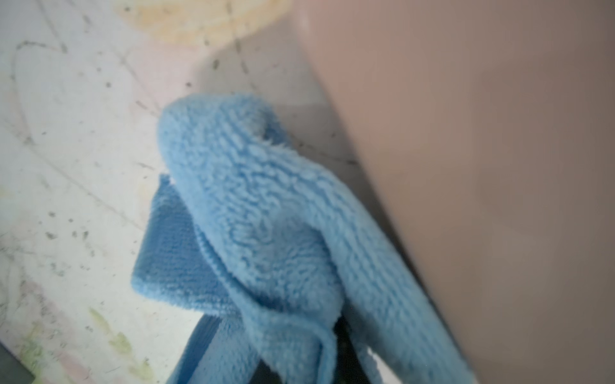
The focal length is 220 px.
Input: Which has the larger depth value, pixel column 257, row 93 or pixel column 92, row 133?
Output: pixel column 92, row 133
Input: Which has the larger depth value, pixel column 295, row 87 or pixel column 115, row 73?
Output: pixel column 115, row 73
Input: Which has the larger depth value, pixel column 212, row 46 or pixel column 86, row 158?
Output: pixel column 86, row 158
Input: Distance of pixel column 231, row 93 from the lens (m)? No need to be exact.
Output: 0.09 m
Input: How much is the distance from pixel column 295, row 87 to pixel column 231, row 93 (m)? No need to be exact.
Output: 0.03 m
